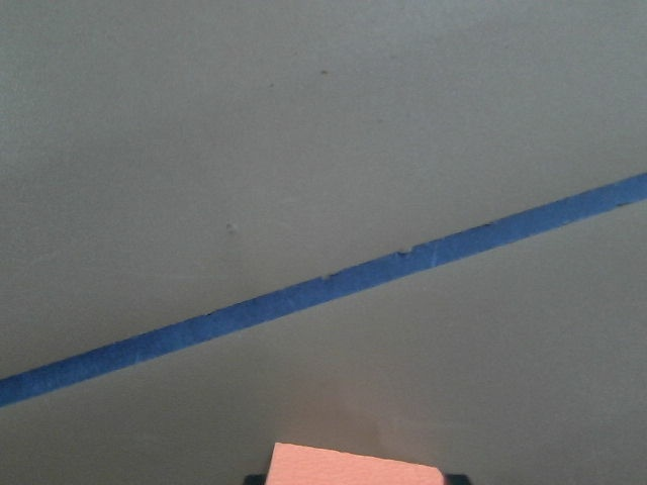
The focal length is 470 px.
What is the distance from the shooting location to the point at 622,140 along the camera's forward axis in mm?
188

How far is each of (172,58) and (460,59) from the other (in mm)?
116

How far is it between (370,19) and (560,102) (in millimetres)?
84

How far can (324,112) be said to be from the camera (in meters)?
0.187

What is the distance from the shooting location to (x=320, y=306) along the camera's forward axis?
7.08 inches

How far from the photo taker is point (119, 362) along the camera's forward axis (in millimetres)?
177

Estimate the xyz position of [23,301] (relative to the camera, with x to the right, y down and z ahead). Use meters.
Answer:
(-0.114, 0.021, 0.178)

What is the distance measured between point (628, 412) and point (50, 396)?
0.218 metres

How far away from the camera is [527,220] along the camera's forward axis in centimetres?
18.4

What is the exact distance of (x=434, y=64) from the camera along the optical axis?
190mm

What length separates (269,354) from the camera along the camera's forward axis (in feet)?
0.583

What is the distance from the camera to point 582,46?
192 millimetres

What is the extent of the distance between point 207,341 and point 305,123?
0.304 ft

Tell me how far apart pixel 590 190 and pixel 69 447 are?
0.222 meters

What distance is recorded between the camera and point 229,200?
0.600 ft

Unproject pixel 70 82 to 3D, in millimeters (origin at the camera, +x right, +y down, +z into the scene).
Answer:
(-101, -65, 187)

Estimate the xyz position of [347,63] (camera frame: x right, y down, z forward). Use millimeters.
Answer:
(9, -73, 189)

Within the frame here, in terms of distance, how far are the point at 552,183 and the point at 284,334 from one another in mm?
121
